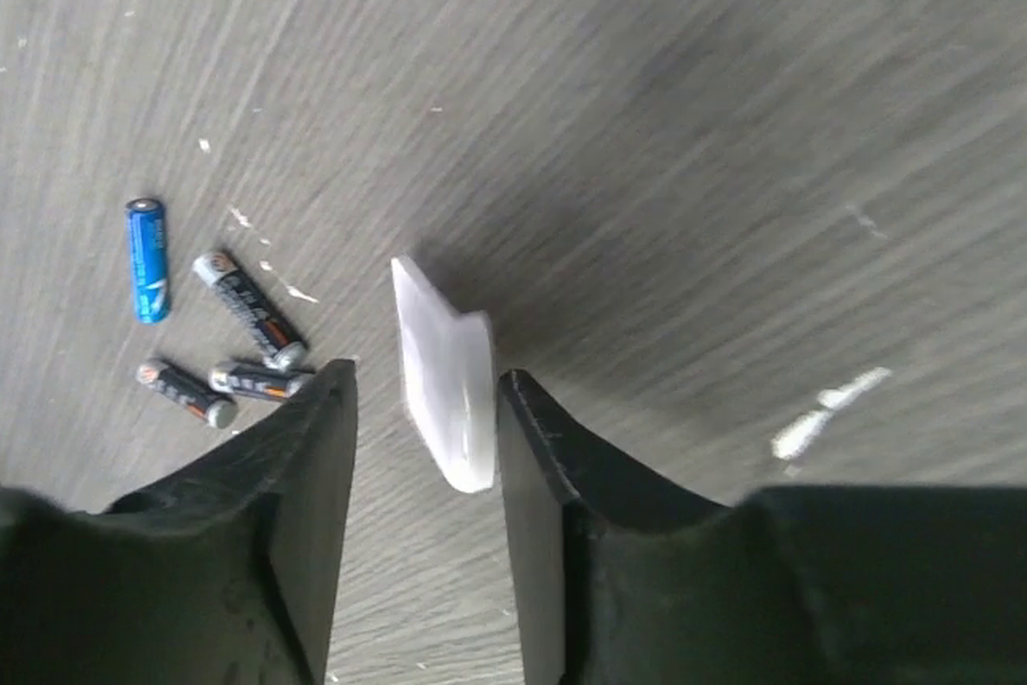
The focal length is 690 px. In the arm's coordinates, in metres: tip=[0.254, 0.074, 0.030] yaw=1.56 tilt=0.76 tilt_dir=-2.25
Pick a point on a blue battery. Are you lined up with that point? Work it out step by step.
Blue battery: at (142, 208)
Where the gripper would land if it went straight down: (436, 375)
Error right in the picture ≈ -0.117 m
Error up in the picture ≈ 0.016 m
Picture right, in the arm's axes = (cos(yaw), sin(yaw)) = (cos(1.56), sin(1.56)) = (0.011, 1.000)
Picture up, in the arm's axes = (-sin(yaw), cos(yaw)) = (-1.000, 0.011)
Move = error right · picture right + error up · picture up = -0.117 · (0.011, 1.000) + 0.016 · (-1.000, 0.011) = (-0.017, -0.117) m
New position = tip + move = (0.254, 0.074) + (-0.017, -0.117) = (0.237, -0.043) m
Distance to move = √((-0.017)² + (-0.117)²) = 0.118 m
Lined up (within 0.02 m)? 0.118 ≥ 0.02, so no
